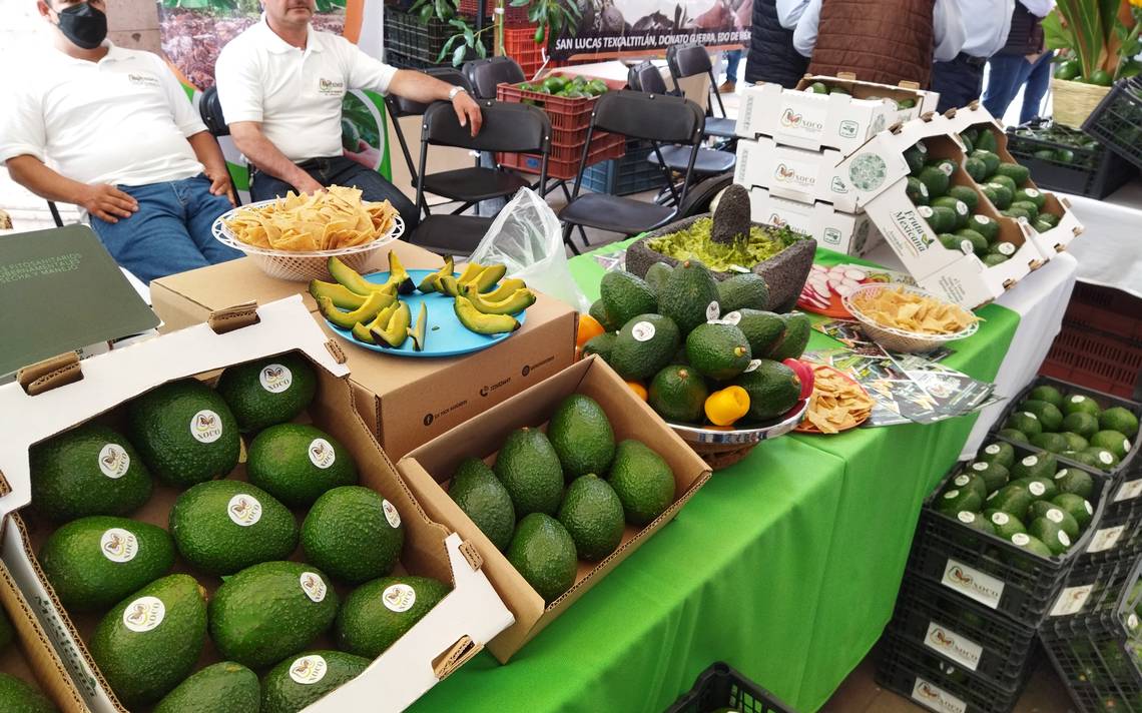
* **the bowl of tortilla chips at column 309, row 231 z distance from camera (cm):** 135.6
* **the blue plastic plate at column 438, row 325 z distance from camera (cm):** 128.0
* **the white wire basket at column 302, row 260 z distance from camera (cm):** 135.0
